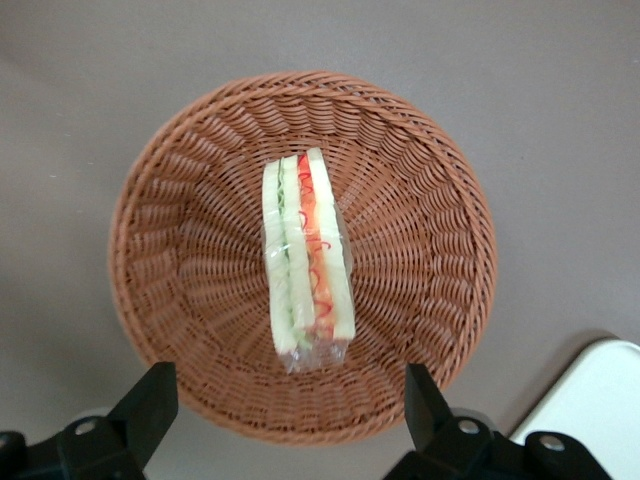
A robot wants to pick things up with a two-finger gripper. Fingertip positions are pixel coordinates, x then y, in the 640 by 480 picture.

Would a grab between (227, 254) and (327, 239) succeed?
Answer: No

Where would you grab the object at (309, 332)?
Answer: [[256, 281], [362, 264]]

